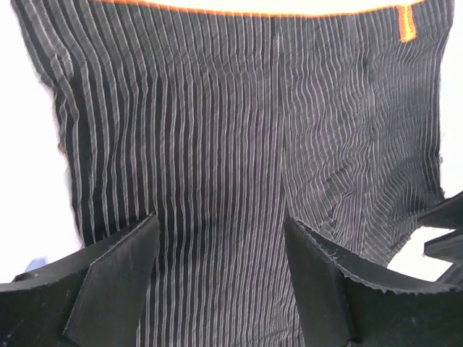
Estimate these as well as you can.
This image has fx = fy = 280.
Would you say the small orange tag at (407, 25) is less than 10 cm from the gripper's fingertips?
no
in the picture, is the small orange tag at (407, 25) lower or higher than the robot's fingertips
higher
